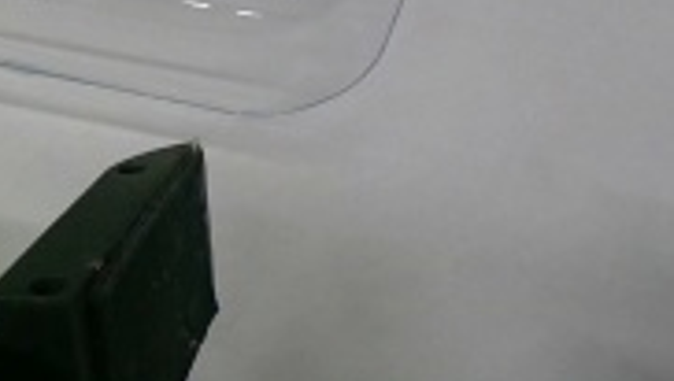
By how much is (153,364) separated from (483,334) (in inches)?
2.20

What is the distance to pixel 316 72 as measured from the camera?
15.1 cm

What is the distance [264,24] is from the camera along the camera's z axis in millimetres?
159

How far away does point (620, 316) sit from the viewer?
11.9cm

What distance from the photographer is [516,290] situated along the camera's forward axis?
0.123m

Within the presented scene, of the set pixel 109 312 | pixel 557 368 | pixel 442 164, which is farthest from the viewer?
pixel 442 164

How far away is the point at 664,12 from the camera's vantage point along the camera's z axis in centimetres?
15.2

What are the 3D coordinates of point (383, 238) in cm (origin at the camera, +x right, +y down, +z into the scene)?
(0.8, 0.8, 13.0)

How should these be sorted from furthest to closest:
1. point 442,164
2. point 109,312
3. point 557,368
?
point 442,164 > point 557,368 > point 109,312

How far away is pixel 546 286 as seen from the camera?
123 millimetres

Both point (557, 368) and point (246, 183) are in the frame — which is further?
point (246, 183)

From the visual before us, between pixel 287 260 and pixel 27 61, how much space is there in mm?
70

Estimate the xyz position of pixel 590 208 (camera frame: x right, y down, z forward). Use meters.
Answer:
(0.042, 0.003, 0.129)

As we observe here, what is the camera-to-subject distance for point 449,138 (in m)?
0.140

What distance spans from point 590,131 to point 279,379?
68mm

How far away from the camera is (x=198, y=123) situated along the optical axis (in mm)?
147

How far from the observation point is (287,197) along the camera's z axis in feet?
0.446

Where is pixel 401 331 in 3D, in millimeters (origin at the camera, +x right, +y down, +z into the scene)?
(10, 21, 121)

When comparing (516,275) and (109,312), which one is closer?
(109,312)

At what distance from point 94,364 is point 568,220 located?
0.275ft

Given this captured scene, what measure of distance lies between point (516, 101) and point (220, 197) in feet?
0.180

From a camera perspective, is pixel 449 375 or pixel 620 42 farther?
pixel 620 42
